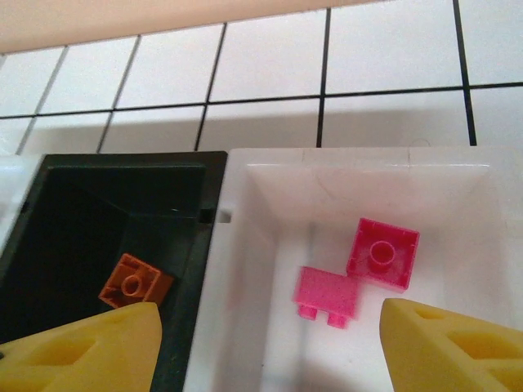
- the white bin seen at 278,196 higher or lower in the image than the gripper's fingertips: higher
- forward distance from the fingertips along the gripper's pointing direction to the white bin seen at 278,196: 8.8cm
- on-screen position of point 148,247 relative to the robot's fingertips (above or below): above
